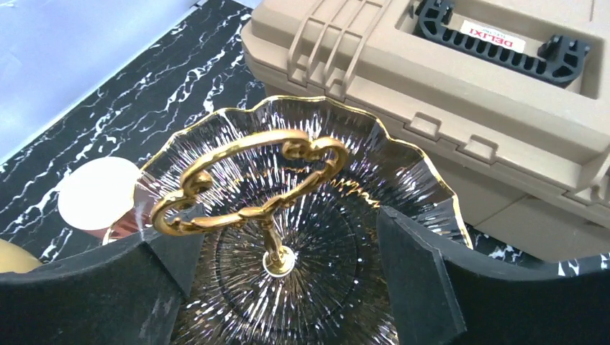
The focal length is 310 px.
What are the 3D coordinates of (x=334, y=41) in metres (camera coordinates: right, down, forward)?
(0.025, -0.116, 0.268)

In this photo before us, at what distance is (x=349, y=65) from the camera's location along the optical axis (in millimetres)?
263

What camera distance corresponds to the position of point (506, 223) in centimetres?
36.9

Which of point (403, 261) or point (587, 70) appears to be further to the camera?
point (587, 70)

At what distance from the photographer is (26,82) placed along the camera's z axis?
18.36 inches

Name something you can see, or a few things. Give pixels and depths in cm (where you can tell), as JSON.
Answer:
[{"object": "toolbox", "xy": [467, 86], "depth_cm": 24.9}, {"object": "gold loop handle", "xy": [247, 180]}]

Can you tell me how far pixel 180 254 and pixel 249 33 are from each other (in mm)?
248

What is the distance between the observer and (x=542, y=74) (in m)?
0.25

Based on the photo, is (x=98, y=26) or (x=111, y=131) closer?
(x=111, y=131)

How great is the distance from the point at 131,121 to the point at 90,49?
0.17m

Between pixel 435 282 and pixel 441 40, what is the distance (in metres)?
0.25

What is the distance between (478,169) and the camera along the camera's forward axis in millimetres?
281

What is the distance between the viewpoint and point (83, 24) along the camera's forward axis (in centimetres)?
49.5

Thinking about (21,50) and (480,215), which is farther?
(21,50)

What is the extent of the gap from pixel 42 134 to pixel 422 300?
0.58m

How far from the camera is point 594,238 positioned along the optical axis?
31.8 centimetres

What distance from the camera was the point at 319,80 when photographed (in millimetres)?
282

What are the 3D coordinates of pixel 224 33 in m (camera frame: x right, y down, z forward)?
(-0.151, -0.264, 0.576)
